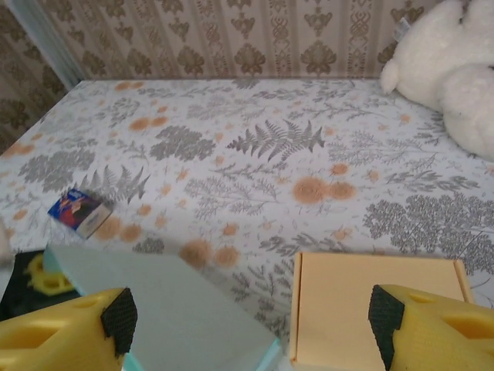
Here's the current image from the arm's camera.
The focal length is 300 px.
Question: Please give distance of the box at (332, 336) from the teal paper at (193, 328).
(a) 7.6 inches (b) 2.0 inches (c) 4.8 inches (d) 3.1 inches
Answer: c

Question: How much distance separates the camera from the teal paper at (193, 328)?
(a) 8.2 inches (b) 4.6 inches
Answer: a

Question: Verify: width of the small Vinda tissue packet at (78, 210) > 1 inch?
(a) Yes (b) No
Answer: a

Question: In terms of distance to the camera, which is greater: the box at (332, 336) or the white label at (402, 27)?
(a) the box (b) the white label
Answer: b

